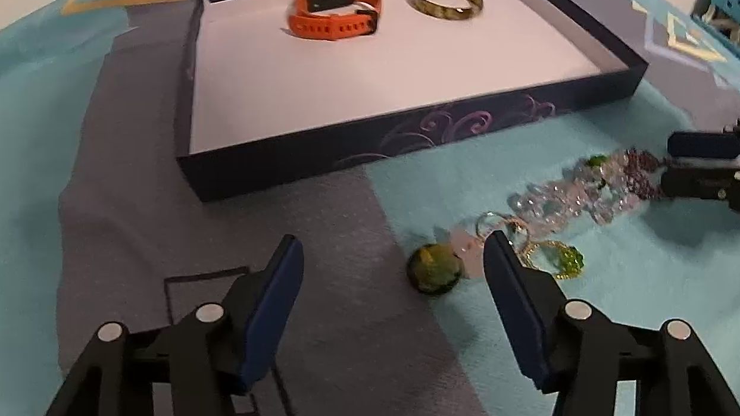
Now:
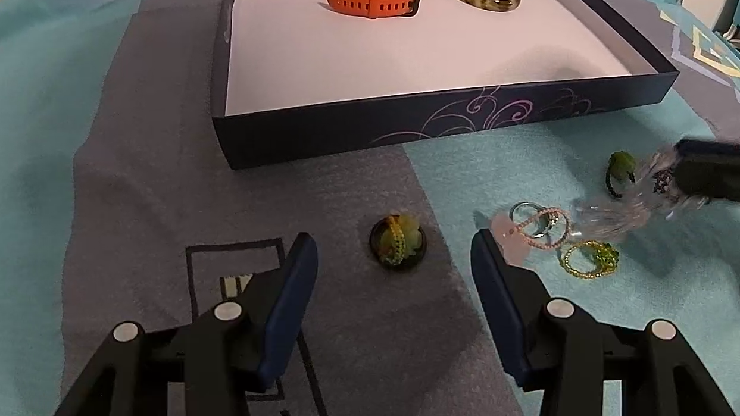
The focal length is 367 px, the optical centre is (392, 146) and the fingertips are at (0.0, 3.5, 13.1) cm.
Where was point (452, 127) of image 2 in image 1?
[410, 145]
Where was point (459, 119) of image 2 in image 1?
[415, 137]
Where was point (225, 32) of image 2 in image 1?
[189, 69]
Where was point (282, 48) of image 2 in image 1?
[246, 79]
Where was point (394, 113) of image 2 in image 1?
[353, 136]
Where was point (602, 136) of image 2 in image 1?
[568, 138]
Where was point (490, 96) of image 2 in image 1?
[444, 112]
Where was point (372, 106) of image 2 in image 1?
[331, 132]
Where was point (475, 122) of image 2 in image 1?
[433, 138]
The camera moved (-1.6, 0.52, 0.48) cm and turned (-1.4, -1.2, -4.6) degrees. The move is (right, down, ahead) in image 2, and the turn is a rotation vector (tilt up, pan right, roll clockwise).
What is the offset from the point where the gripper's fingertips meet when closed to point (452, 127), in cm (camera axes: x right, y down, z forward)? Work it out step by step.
Match in image 1: (410, 145)
Lens distortion: small
Without the rotation = (410, 145) rotated by (1.4, 1.2, 4.6) degrees = (418, 138)
Shift in x = 418 - 452 = -34 px
Pixels from centre = 418 - 392 = 26 px
Depth = (focal length * move right - pixels from centre * move ahead) / shift = (367 * (-1.6) - 26 * 0.48) / (-34) = (-587.2 - 12.48) / (-34) = -599.68 / (-34) = 17.6 cm
Right of the camera = (x - centre x) * depth / focal length = (452 - 392) * 17.6 / 367 = 2.9 cm
Down from the camera = (y - centre y) * depth / focal length = (127 - 146) * 17.6 / 367 = -0.9 cm
Offset = (right, down, depth) - fingertips = (2.9, -0.9, 17.6) - (0.0, 3.5, 13.1) = (2.9, -4.4, 4.5) cm
Would the fingertips close on that exact spot? no
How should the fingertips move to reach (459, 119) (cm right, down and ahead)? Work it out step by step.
Match in image 1: (415, 137)
Lens distortion: small
Without the rotation = (415, 137) rotated by (1.4, 1.2, 4.6) degrees = (424, 130)
Shift in x = 424 - 459 = -35 px
Pixels from centre = 424 - 392 = 32 px
Depth = (focal length * move right - pixels from centre * move ahead) / shift = (367 * (-1.6) - 32 * 0.48) / (-35) = (-587.2 - 15.36) / (-35) = -602.56 / (-35) = 17.2 cm
Right of the camera = (x - centre x) * depth / focal length = (459 - 392) * 17.2 / 367 = 3.1 cm
Down from the camera = (y - centre y) * depth / focal length = (119 - 146) * 17.2 / 367 = -1.3 cm
Offset = (right, down, depth) - fingertips = (3.1, -1.3, 17.2) - (0.0, 3.5, 13.1) = (3.1, -4.8, 4.1) cm
Would the fingertips close on that exact spot? no
